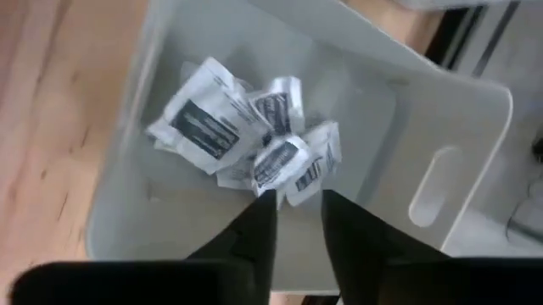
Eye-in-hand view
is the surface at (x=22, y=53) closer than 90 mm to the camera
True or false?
false

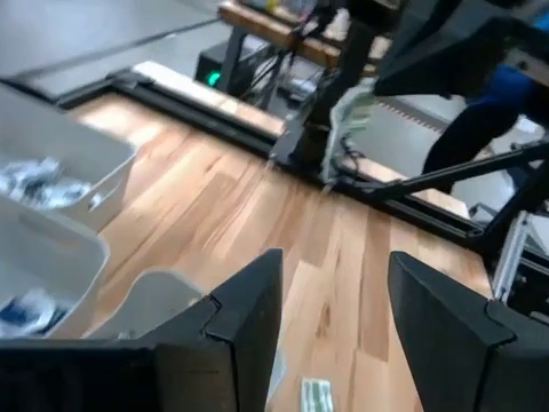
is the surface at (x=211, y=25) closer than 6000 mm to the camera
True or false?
true

